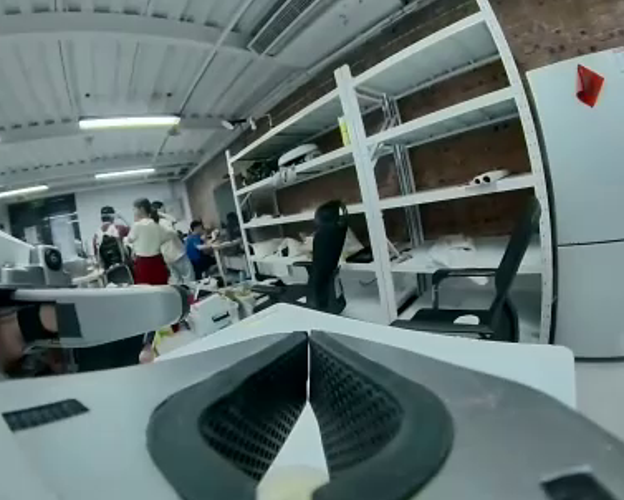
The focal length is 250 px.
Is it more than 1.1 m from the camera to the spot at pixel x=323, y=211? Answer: yes
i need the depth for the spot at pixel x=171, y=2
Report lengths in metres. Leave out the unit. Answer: 1.19
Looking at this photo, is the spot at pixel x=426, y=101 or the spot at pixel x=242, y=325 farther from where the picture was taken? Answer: spot at pixel x=426, y=101
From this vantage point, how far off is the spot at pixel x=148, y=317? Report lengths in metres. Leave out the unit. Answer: 0.14
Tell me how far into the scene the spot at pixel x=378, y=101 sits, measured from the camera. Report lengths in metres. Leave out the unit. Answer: 1.81
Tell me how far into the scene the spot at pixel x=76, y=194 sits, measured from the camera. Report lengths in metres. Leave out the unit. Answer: 4.04
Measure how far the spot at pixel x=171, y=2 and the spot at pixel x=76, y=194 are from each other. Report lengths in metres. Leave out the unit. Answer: 4.94
